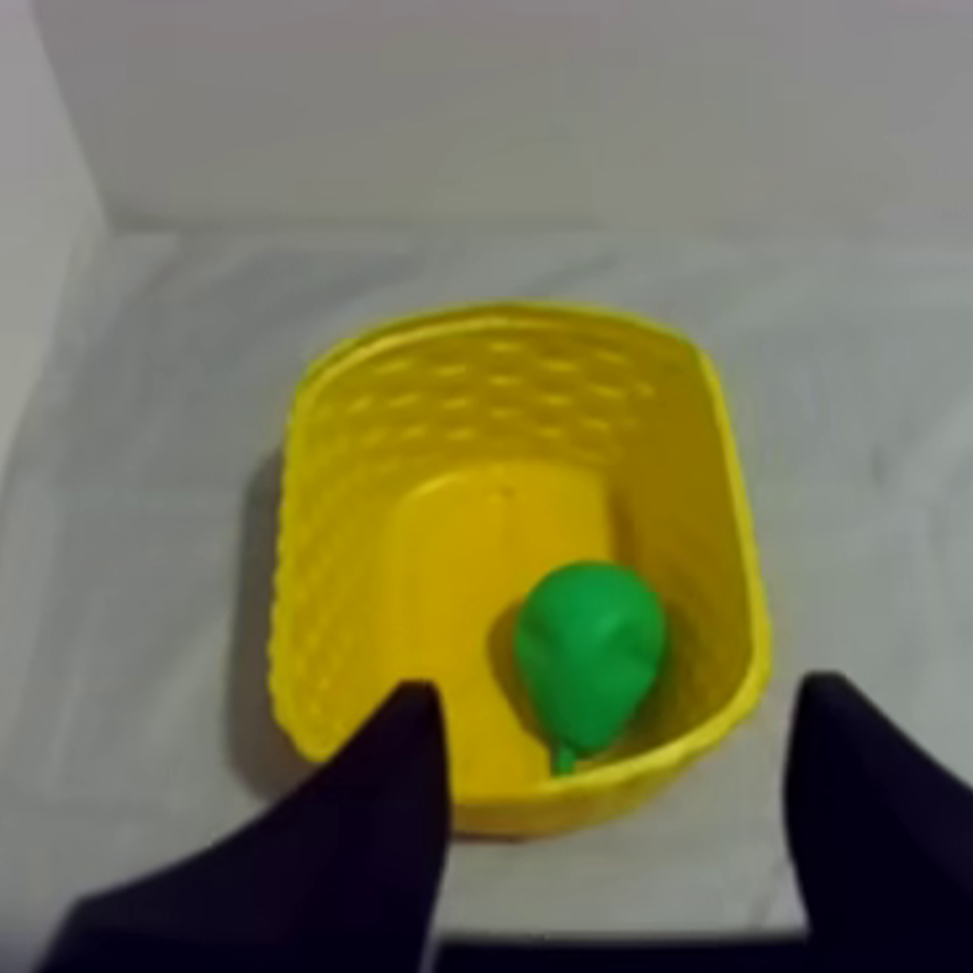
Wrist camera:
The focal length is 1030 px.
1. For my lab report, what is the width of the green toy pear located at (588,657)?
71 millimetres wide.
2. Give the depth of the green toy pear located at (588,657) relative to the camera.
I'd estimate 446 millimetres.
